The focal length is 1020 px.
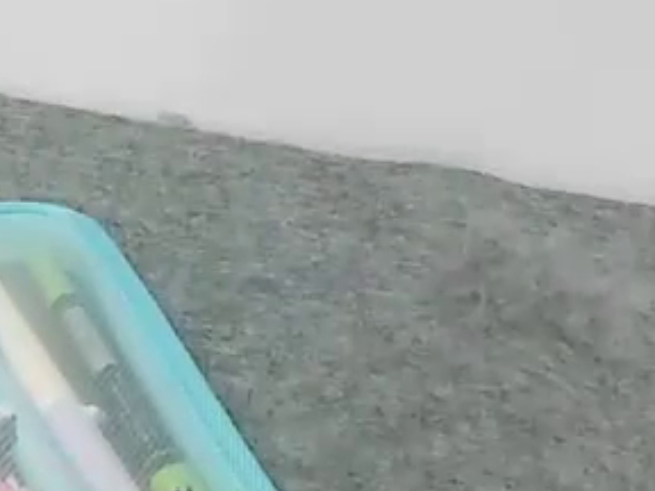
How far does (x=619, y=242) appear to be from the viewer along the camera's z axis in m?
0.430

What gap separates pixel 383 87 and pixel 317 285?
0.413 ft

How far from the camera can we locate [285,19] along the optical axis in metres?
0.437

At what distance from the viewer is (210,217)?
0.385m

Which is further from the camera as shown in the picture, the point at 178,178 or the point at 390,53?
the point at 390,53

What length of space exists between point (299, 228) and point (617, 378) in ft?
0.419

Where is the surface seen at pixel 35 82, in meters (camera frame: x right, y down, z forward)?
(-0.127, -0.070, 0.448)

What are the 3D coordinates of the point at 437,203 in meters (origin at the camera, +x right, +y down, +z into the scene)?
(0.045, -0.017, 0.426)

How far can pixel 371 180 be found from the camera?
43.1cm

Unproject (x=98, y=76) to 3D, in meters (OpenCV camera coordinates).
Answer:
(-0.099, -0.073, 0.447)

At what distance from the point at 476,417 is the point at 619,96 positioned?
7.86 inches

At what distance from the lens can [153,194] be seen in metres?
0.390

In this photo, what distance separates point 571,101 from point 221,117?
0.508 feet

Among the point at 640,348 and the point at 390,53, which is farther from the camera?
the point at 390,53

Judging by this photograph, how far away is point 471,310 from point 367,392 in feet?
0.211

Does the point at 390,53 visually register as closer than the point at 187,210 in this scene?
No

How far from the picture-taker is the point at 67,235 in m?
0.338

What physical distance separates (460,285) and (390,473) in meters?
0.105

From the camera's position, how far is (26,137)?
402mm

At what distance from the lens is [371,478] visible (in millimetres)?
295

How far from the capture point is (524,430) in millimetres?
324
